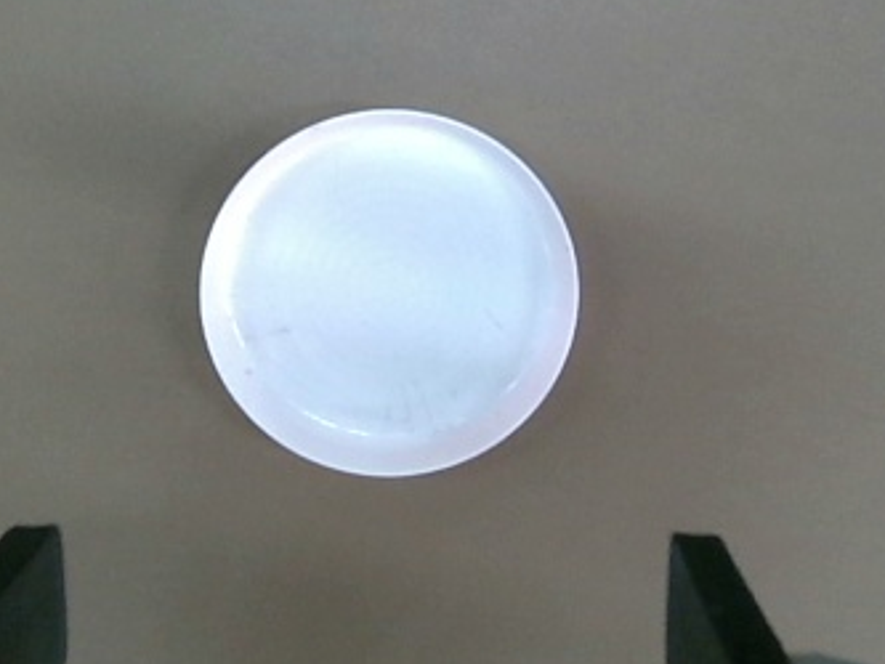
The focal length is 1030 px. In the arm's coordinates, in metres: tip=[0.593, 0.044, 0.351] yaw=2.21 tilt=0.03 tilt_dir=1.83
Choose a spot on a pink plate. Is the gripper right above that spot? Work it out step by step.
Pink plate: pixel (386, 288)
Spot straight below the gripper: (391, 215)
Error right in the image ≈ -0.003 m
Error up in the image ≈ -0.038 m
Image right, in the arm's axes = (cos(yaw), sin(yaw)) = (cos(2.21), sin(2.21)) = (-0.597, 0.803)
Image up, in the arm's axes = (-sin(yaw), cos(yaw)) = (-0.803, -0.597)
Move = error right * image right + error up * image up = -0.003 * (-0.597, 0.803) + (-0.038) * (-0.803, -0.597) = (0.032, 0.020) m
Goal = tip + move = (0.593, 0.044) + (0.032, 0.020) = (0.625, 0.064) m
Distance to move = sqrt(0.032^2 + 0.020^2) = 0.038 m
Lined up (within 0.02 m)? 0.038 >= 0.02, so no
